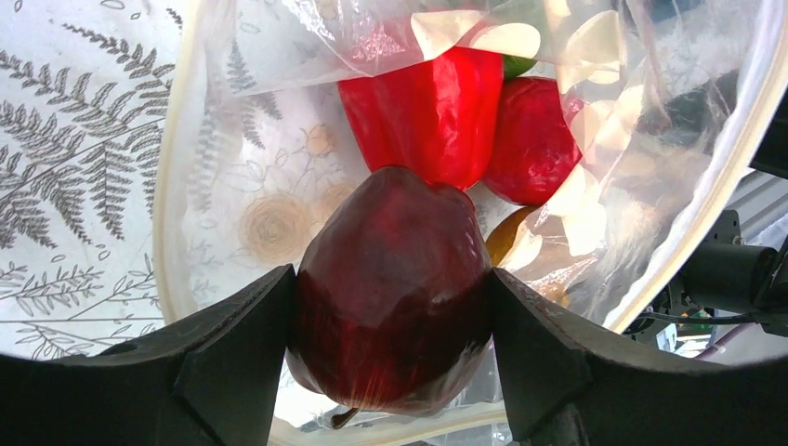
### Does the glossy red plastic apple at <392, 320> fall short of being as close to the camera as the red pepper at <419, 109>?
No.

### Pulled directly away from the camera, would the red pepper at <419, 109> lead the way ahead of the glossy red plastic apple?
Yes.

